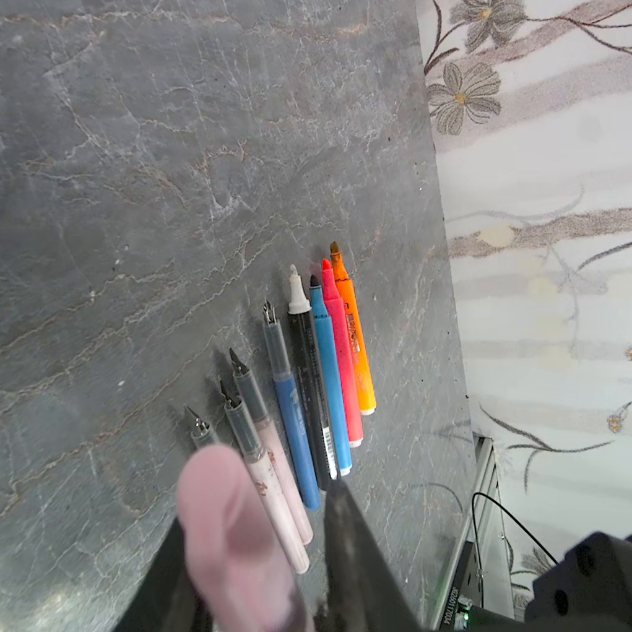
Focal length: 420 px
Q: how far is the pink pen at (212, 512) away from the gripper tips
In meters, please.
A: 0.019
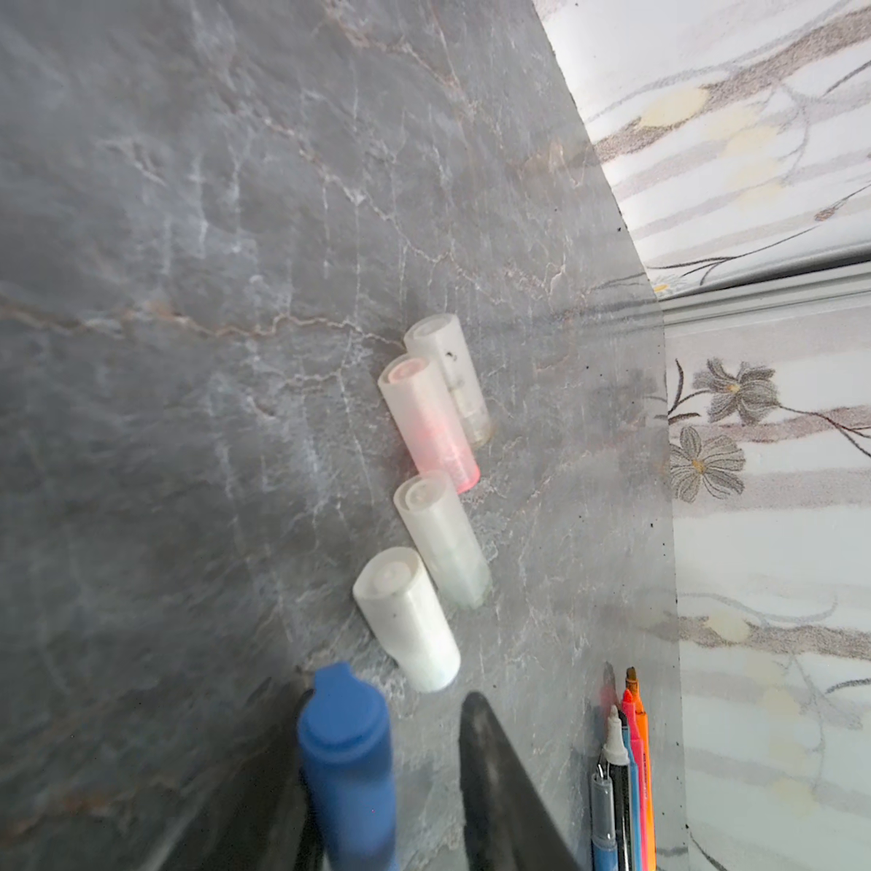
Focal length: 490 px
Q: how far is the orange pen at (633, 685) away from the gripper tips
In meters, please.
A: 0.296
